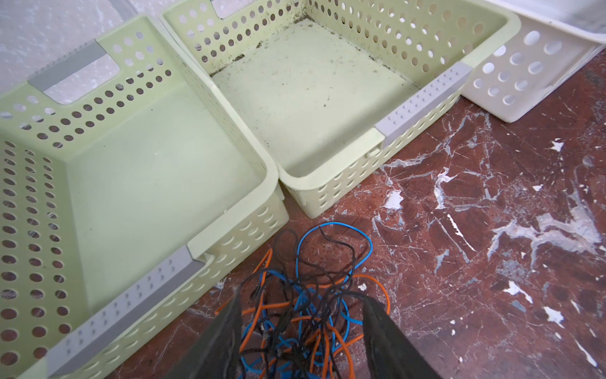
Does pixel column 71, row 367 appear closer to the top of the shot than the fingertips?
no
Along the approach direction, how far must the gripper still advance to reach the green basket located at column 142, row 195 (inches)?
about 5.8 in
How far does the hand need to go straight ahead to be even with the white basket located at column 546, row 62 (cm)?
about 12.2 cm
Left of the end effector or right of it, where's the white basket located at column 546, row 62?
right
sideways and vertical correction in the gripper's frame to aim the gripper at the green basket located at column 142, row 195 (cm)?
18.0 cm to the left / 2.6 cm down
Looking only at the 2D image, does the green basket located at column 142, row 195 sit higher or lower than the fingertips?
higher
